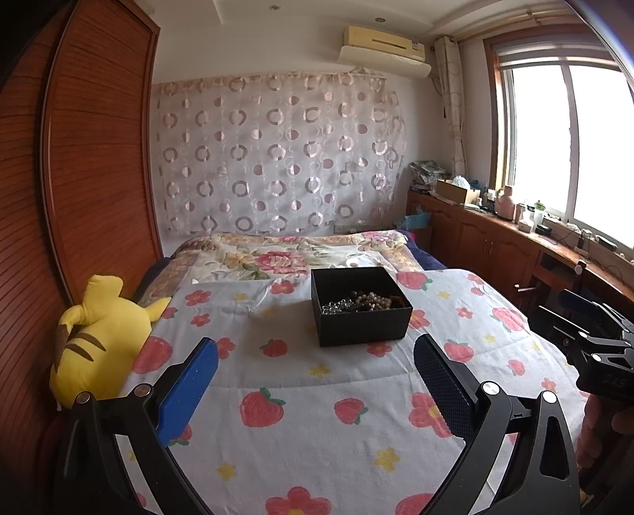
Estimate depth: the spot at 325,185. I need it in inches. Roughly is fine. 83 in
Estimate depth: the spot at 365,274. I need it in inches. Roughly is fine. 16 in
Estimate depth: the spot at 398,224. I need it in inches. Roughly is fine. 81 in
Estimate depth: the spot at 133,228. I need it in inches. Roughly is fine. 35 in
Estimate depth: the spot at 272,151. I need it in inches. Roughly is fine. 74 in
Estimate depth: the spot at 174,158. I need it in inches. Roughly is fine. 68 in
